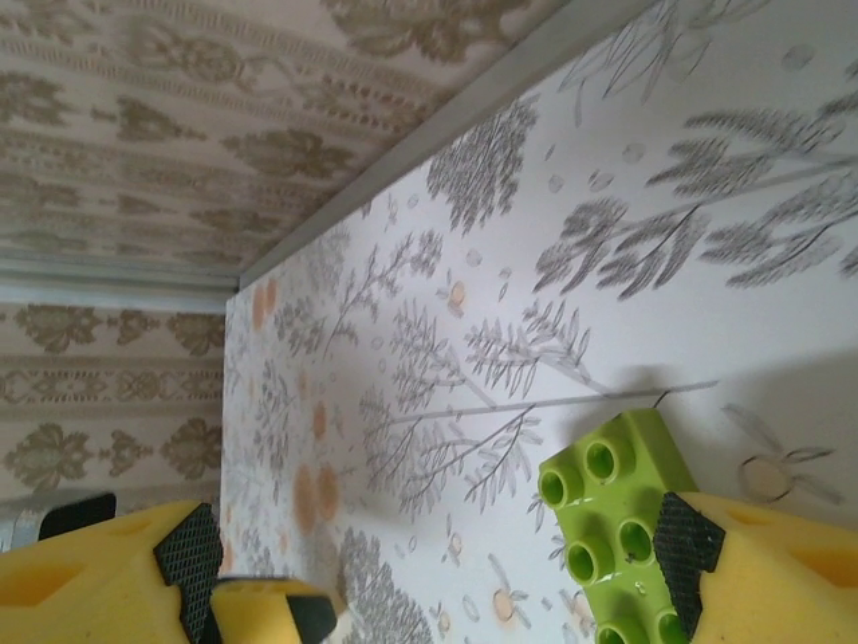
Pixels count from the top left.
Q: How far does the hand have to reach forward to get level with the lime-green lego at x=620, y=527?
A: 0.7 centimeters.
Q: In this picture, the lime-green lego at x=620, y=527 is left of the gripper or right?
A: Should be right.
